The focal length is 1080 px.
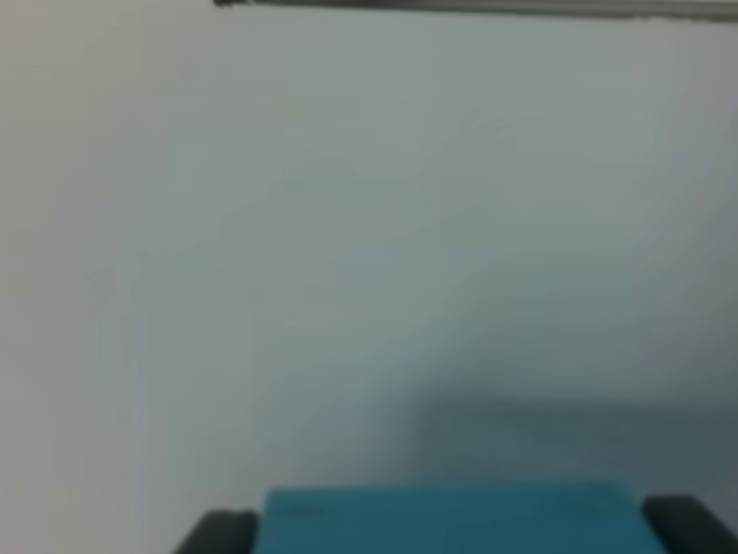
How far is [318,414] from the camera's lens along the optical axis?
0.573 feet

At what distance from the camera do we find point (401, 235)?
172 mm

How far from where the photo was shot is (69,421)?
0.19 meters

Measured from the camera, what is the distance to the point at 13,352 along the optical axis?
0.19 metres

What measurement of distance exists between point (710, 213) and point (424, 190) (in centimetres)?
4.3

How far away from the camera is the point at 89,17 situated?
18.6 cm

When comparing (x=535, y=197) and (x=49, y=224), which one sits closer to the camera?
(x=535, y=197)

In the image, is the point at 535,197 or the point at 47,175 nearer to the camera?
the point at 535,197

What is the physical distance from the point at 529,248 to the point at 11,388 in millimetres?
94

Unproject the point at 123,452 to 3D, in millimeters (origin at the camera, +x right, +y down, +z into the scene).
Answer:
(-41, 30, 185)

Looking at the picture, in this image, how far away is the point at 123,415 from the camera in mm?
185

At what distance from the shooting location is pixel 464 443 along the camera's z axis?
0.17 meters

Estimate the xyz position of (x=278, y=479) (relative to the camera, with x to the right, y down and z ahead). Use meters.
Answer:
(-0.015, 0.033, 0.176)

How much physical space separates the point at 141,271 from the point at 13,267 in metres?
0.03

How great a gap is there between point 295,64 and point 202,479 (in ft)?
0.23

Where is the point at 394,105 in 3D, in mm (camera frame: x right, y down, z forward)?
(4, -27, 172)

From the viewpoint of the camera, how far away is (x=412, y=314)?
0.17 metres

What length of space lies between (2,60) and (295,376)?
7.6cm

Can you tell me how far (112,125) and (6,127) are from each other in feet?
0.07

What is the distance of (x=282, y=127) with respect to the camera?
6.94 inches
